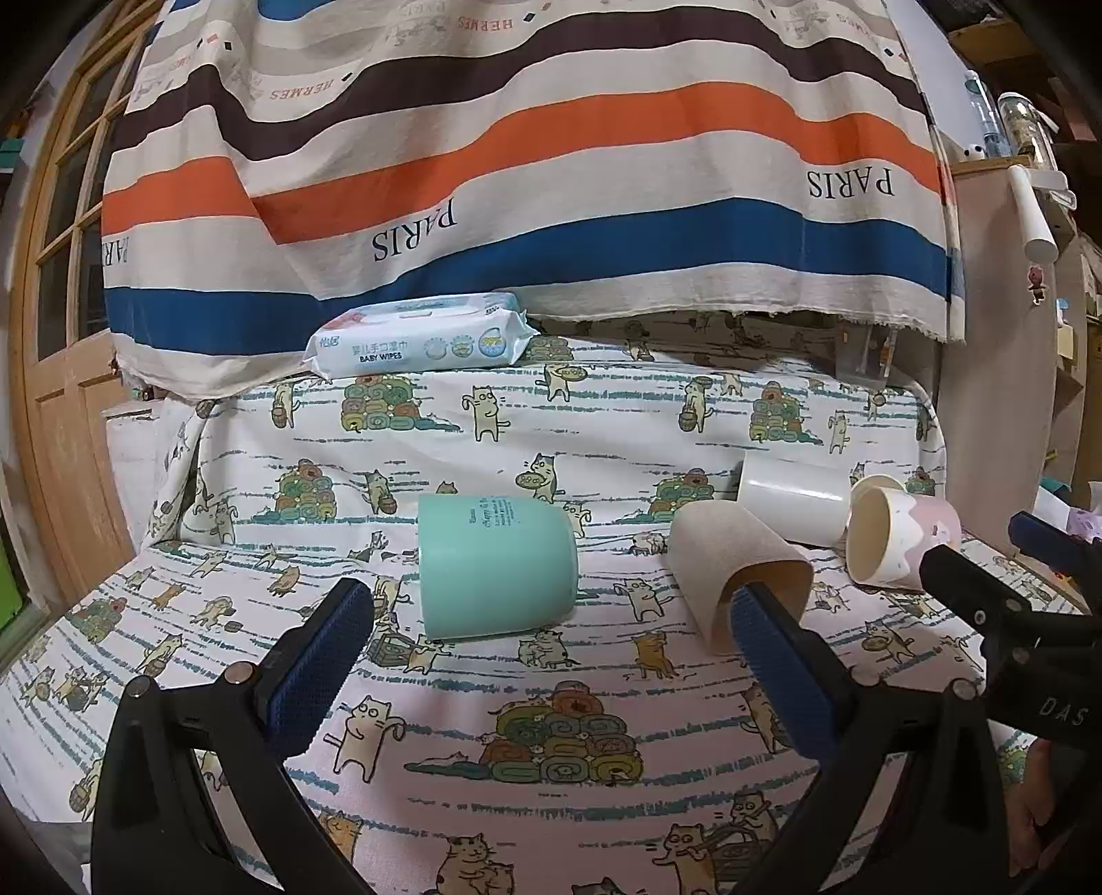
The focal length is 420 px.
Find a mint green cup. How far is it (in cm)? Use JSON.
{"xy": [499, 560], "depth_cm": 21.9}
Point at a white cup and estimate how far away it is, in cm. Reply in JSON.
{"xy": [801, 501], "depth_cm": 32.9}
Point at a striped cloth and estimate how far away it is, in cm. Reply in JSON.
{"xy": [311, 160], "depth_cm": 29.5}
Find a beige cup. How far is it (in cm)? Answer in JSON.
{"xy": [721, 548], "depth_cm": 24.0}
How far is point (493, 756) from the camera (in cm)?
16.3
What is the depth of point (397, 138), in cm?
32.3
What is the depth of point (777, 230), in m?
0.32
